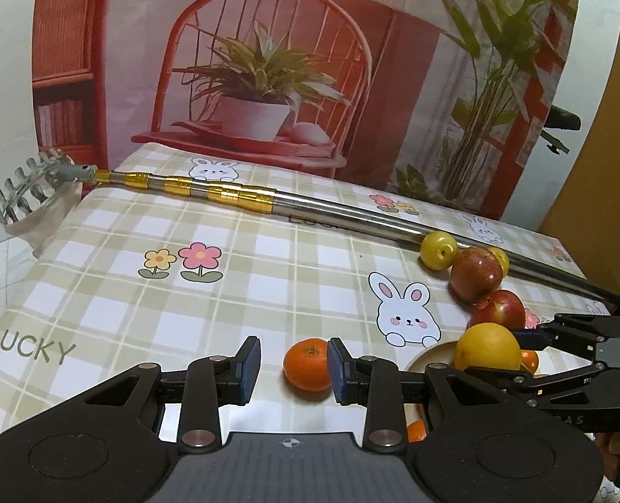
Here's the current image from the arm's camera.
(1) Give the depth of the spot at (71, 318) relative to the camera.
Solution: It's about 20 centimetres away.
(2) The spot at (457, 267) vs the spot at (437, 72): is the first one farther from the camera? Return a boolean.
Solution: False
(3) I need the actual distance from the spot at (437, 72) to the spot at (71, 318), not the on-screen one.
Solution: The distance is about 73 centimetres.
